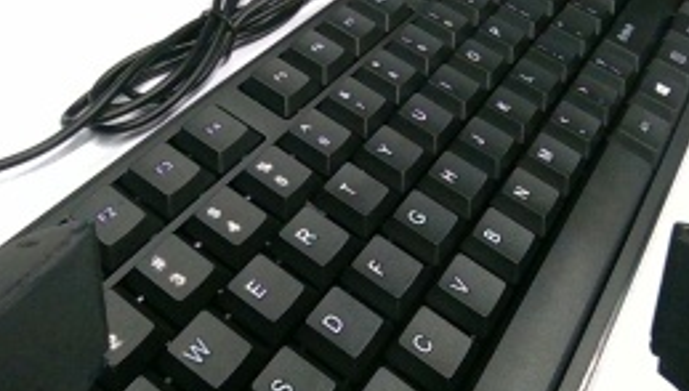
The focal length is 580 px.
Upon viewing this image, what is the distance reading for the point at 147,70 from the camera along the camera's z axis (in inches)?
7.66

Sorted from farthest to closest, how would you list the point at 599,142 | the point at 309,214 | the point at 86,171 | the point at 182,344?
the point at 599,142, the point at 86,171, the point at 309,214, the point at 182,344

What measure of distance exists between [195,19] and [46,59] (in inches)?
2.08

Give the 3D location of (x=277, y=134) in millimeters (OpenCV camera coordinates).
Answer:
(-19, -18, 166)

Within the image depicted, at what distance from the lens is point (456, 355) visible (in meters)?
0.13

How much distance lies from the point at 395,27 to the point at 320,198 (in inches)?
3.27

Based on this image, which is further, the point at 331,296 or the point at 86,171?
the point at 86,171

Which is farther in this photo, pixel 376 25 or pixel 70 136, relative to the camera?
pixel 376 25

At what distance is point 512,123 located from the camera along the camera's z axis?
18.2cm

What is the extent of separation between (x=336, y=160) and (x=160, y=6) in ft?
0.36

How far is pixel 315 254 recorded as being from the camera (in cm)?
14.1

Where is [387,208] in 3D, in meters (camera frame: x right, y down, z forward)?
(0.011, 0.004, 0.157)

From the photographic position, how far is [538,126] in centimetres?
18.9

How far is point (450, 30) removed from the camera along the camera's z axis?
0.20 meters

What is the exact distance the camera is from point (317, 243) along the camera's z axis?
0.14m

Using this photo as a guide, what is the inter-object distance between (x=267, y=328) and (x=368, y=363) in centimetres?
2.4

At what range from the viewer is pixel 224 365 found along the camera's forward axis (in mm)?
121

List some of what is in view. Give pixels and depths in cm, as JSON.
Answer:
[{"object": "keyboard", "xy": [389, 216], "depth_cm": 15.8}]
